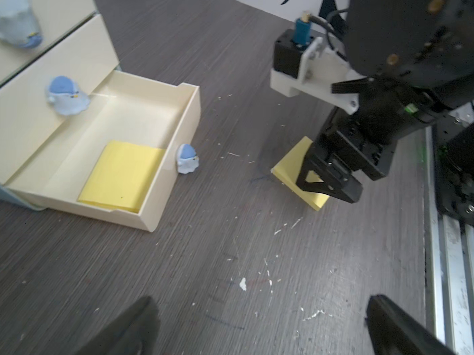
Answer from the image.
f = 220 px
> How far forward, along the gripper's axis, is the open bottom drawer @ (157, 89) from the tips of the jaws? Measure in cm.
25.8
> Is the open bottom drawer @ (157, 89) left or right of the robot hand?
left
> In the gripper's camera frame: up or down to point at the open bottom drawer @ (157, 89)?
up
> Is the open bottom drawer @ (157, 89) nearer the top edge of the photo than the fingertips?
yes
